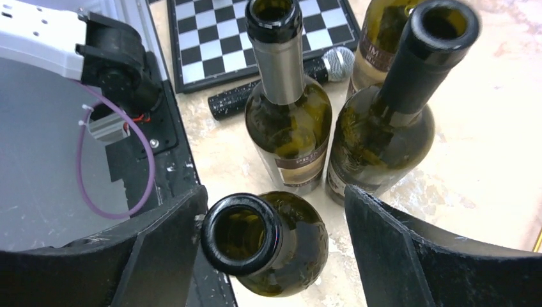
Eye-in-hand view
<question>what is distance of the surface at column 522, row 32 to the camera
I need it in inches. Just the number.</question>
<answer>17.3</answer>
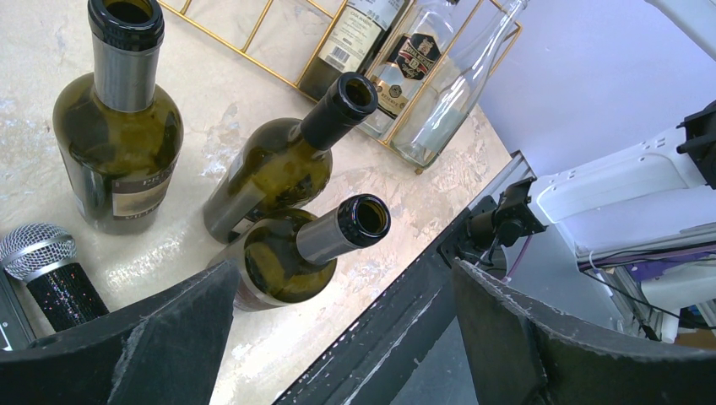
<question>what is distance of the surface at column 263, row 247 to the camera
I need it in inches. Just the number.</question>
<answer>10.2</answer>
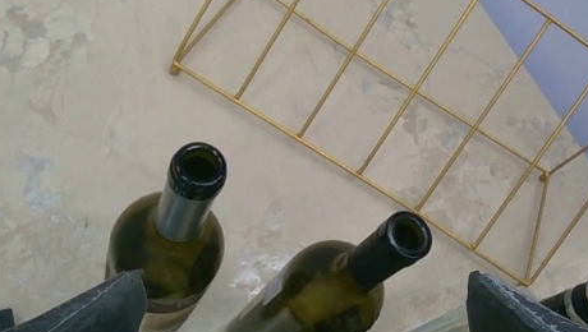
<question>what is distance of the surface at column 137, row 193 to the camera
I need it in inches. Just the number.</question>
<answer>22.5</answer>
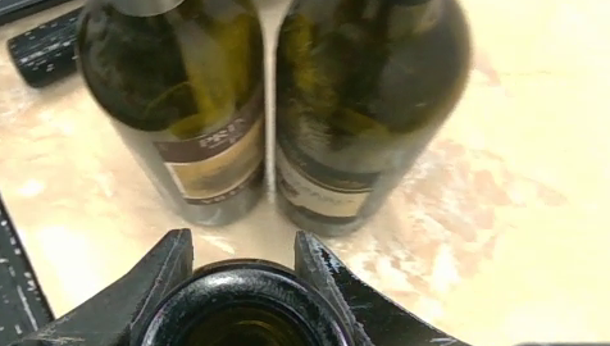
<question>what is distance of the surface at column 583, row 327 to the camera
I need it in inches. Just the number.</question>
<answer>14.7</answer>
